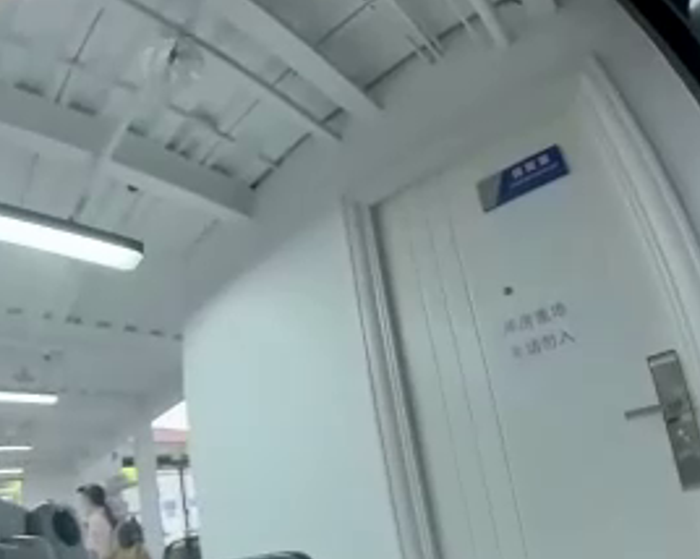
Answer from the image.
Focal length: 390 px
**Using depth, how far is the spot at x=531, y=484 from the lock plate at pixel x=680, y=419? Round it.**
40cm or so.

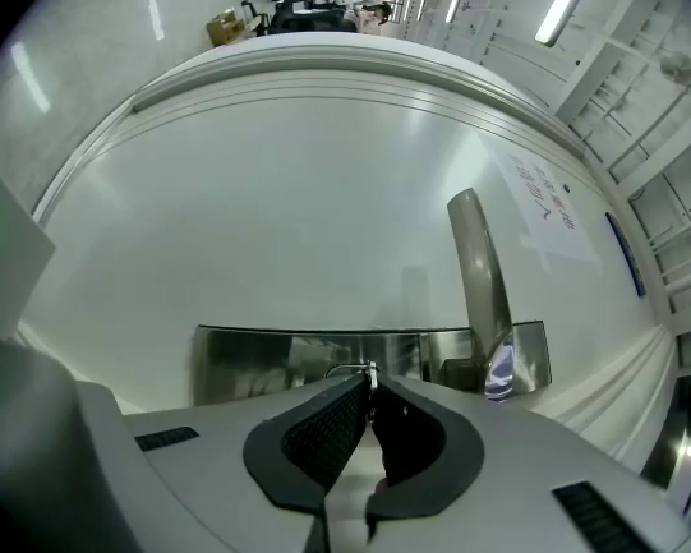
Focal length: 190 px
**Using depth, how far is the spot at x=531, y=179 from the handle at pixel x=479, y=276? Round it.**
37cm or so.

